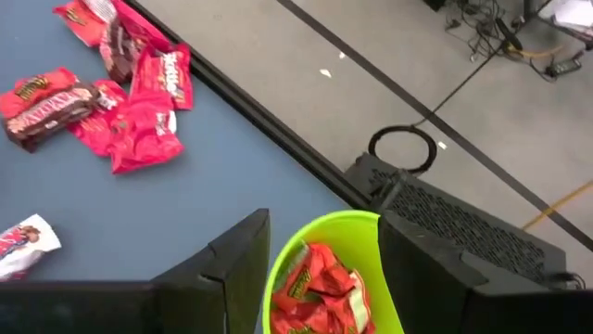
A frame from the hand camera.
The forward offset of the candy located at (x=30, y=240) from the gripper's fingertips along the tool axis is 4.7in.
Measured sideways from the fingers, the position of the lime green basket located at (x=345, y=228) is 1.2in to the right.
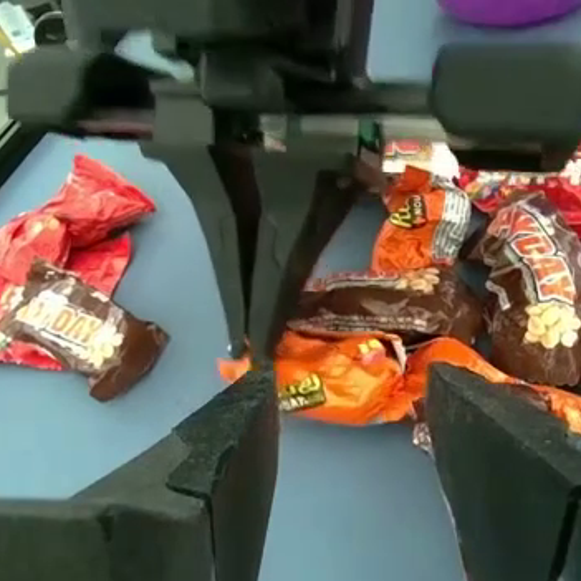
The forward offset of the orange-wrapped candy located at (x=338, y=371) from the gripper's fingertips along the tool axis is 2.6in.
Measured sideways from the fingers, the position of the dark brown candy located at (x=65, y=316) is 4.7in to the left.
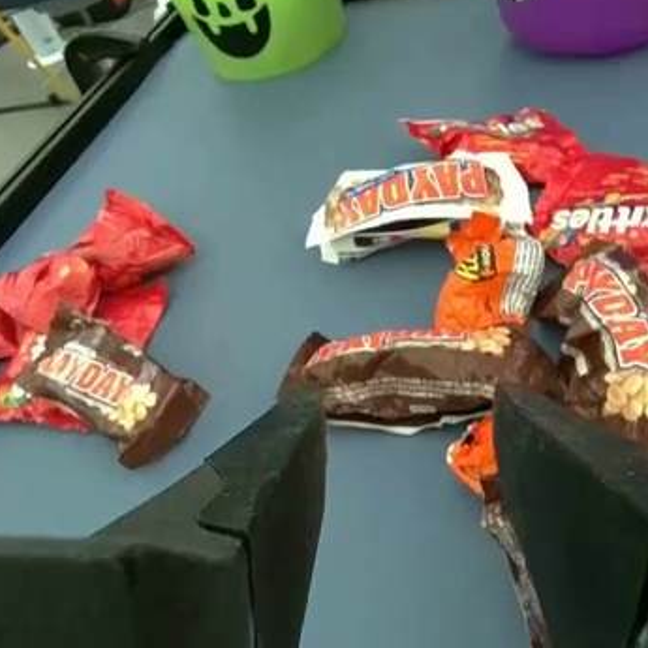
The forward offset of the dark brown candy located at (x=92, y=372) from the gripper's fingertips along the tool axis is 5.1in.
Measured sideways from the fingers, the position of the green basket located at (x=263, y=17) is 2.8in to the left.
